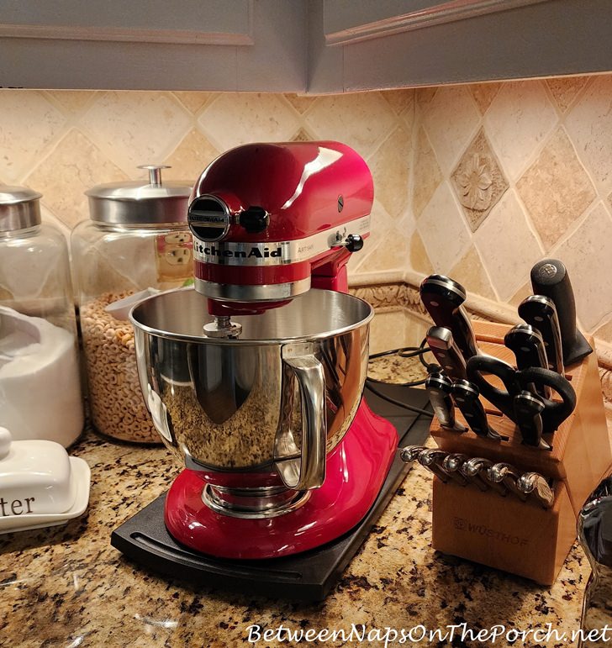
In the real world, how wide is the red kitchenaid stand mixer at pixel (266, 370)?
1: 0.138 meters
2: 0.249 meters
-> 2
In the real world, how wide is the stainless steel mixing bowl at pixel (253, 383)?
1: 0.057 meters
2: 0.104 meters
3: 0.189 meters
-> 3
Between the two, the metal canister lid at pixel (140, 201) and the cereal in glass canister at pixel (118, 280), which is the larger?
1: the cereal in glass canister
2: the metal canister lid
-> 1
